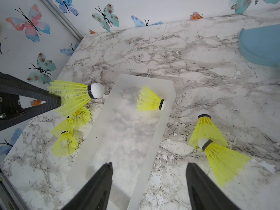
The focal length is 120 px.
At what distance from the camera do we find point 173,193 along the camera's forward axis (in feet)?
0.760

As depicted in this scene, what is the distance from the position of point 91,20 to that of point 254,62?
671 mm

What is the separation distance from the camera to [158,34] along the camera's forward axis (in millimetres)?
443

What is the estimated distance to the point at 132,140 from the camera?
31.2cm

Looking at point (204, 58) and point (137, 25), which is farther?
point (137, 25)

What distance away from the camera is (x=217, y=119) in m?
0.249

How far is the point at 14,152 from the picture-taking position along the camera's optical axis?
0.499m

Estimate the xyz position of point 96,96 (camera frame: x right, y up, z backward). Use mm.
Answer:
(-70, 12, -194)

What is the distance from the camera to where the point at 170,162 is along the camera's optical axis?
0.839 feet

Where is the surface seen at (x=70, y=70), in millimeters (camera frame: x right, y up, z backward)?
(-339, 157, -591)

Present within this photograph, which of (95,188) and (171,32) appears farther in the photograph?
(171,32)

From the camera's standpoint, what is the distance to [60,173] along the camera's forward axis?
366mm

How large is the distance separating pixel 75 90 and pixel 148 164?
0.188m

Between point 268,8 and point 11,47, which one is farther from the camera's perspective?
point 11,47

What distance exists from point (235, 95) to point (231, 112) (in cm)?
3.9

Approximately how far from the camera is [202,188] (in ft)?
0.230

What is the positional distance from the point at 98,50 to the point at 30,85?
46.3cm

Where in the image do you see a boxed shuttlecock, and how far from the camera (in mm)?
(150, 100), 288 mm
